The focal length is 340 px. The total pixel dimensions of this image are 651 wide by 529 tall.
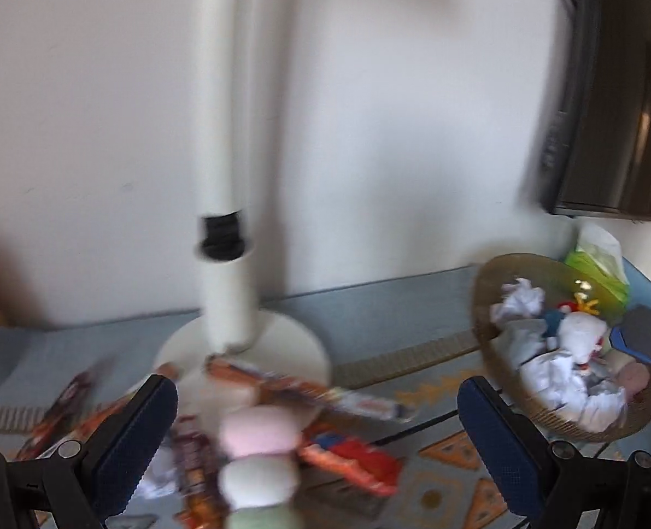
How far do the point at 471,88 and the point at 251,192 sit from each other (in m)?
0.258

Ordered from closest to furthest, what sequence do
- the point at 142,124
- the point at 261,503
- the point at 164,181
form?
the point at 261,503
the point at 142,124
the point at 164,181

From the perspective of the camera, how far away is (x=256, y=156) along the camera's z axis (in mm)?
283

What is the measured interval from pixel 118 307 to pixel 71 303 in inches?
2.33

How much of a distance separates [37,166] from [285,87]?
23.5cm

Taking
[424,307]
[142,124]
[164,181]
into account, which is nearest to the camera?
[142,124]

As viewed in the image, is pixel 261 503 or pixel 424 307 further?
pixel 424 307

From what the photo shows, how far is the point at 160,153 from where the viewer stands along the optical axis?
0.252 meters

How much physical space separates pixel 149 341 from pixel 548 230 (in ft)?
2.043

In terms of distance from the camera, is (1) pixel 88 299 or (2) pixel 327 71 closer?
(2) pixel 327 71

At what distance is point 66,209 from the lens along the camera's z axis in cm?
24.3

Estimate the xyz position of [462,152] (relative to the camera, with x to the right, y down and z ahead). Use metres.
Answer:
(0.158, -0.130, 0.349)

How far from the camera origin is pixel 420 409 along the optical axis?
28.8 cm

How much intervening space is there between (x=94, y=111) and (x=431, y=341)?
0.406m

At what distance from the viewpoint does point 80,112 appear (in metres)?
0.200

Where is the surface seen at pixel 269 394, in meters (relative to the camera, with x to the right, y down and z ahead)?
(-0.043, 0.102, 0.246)

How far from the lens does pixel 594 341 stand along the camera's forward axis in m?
0.253

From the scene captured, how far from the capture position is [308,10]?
0.704 ft

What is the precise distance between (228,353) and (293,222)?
14.5 cm

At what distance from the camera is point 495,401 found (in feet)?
0.278

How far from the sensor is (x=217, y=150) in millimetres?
204

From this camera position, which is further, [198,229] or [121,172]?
[198,229]

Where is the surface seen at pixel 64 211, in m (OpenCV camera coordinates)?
(-0.245, -0.054, 0.243)
